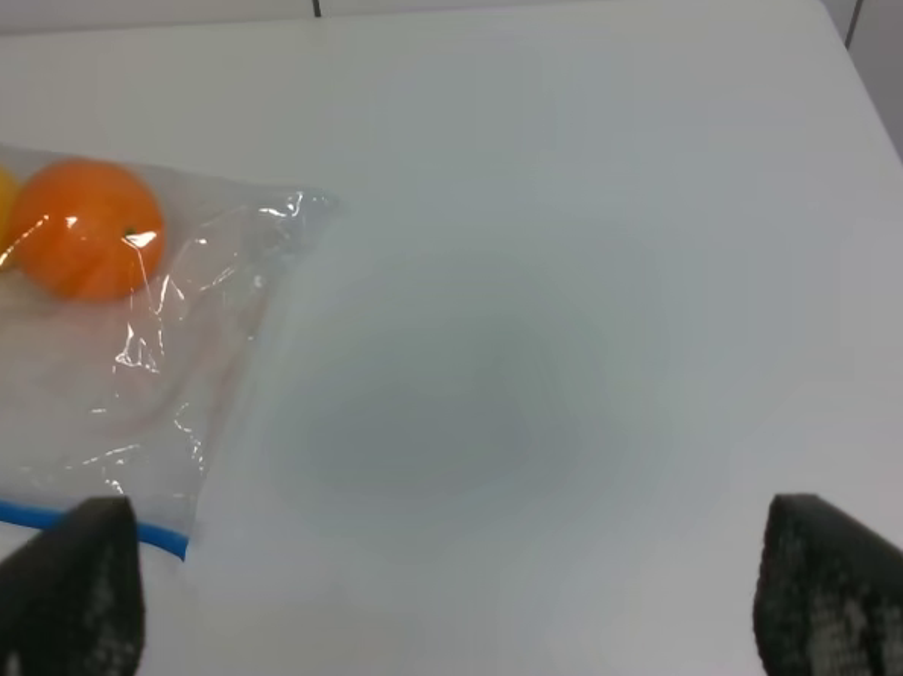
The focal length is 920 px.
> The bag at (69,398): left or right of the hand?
left
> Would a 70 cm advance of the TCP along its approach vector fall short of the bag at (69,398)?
No.
